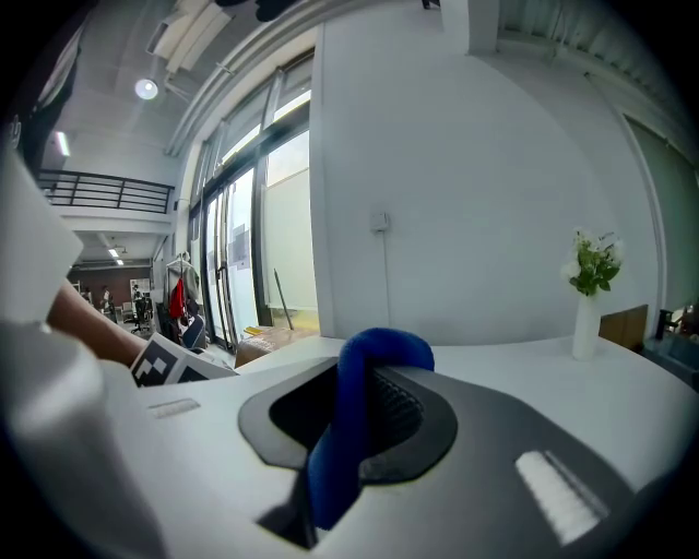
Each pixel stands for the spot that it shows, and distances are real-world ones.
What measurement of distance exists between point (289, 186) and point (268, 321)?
1.267m

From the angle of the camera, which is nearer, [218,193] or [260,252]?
[260,252]

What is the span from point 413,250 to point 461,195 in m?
0.300

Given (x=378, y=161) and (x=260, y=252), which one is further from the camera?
(x=260, y=252)

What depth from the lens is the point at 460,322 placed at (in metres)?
0.594

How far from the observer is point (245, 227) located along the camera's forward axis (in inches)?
60.77

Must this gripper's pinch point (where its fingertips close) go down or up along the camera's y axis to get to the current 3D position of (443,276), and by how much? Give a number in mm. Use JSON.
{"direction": "up", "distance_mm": 57}

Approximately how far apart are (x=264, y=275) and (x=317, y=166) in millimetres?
1090

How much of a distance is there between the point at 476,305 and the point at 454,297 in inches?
3.76

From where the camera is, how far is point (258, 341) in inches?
30.12

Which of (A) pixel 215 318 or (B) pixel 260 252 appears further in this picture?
(A) pixel 215 318

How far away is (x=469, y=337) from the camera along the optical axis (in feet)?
1.904

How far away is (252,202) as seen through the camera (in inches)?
55.00

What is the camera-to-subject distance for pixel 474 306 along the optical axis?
568 mm

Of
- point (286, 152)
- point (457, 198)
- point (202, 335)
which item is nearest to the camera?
point (457, 198)

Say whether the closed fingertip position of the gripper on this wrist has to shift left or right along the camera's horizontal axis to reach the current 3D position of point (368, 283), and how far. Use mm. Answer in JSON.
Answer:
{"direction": "right", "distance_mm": 79}

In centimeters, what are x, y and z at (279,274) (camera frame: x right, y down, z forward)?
(-64.8, -2.9, 138.8)

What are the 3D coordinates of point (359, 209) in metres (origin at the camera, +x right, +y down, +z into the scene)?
(0.033, -0.320, 0.736)

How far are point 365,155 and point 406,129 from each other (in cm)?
23.7

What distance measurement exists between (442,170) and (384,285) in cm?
55.3

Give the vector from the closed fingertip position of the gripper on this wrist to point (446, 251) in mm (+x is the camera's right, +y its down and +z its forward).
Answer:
(377, -157, 496)

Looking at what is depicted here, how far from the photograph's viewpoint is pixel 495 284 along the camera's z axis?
530mm

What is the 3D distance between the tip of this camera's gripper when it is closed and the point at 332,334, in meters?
0.756

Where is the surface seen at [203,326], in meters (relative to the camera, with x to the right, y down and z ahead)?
(-0.788, 0.260, 0.684)

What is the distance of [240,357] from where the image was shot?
71.1 cm

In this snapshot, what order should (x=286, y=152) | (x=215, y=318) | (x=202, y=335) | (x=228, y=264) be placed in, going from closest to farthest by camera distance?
(x=202, y=335) → (x=286, y=152) → (x=228, y=264) → (x=215, y=318)

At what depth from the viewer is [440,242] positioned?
0.609 meters
